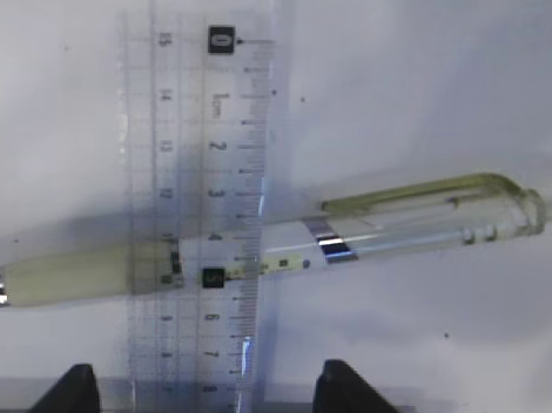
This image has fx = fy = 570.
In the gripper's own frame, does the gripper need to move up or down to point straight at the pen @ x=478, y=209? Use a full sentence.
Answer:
For pointing at the pen @ x=478, y=209, the required vertical shift in the gripper frame is up.
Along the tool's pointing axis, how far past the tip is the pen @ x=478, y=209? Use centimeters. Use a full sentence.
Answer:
Along the tool axis, the pen @ x=478, y=209 sits beyond the tool tip by 2.3 centimeters.
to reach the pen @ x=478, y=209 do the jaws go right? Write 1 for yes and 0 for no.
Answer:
1
